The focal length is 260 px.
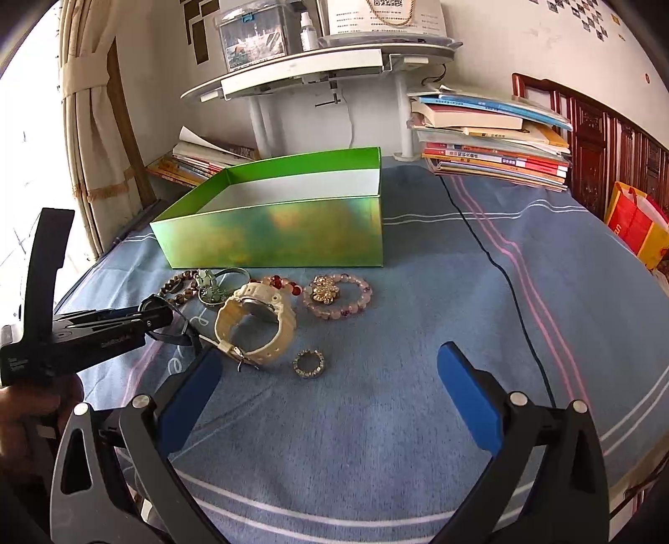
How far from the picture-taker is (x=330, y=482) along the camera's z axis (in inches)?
4.22

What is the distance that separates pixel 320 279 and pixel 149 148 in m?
0.657

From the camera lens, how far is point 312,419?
0.141 metres

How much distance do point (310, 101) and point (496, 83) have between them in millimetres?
496

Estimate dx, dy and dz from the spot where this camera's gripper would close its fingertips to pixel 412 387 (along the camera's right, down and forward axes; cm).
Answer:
(5.2, 3.8, 1.9)

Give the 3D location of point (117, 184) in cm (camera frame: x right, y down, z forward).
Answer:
(-48.2, -19.7, 40.6)

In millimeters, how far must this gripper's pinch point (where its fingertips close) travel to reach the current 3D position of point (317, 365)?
54

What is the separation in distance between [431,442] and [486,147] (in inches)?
17.17

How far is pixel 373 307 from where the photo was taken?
209 mm

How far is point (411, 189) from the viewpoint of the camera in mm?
380

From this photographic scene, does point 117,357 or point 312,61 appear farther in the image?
point 312,61

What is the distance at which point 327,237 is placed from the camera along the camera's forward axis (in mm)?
233

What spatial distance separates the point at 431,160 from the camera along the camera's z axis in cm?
44.1

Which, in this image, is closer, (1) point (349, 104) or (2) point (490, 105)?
(2) point (490, 105)

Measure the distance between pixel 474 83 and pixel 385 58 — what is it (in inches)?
14.83

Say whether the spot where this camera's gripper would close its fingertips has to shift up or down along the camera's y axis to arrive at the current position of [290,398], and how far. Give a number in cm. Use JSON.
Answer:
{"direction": "down", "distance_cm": 4.7}

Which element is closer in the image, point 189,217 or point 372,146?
point 189,217

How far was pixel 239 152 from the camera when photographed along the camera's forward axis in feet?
1.855

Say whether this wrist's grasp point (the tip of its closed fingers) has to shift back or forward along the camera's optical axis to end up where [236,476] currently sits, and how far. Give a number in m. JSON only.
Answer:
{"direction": "back", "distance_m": 0.018}

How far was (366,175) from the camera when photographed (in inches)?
15.04

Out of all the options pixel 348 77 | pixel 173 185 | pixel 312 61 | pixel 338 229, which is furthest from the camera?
pixel 173 185

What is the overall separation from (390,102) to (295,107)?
0.240 m

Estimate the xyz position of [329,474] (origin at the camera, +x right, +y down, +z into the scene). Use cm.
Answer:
(-0.1, 11.3, 11.1)

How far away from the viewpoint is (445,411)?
5.10 inches

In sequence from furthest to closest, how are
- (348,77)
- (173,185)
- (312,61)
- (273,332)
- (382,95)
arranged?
(173,185)
(382,95)
(348,77)
(312,61)
(273,332)

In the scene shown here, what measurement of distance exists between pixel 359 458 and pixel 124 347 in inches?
7.18

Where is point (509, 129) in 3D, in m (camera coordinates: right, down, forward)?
(0.304, -0.242, 0.307)
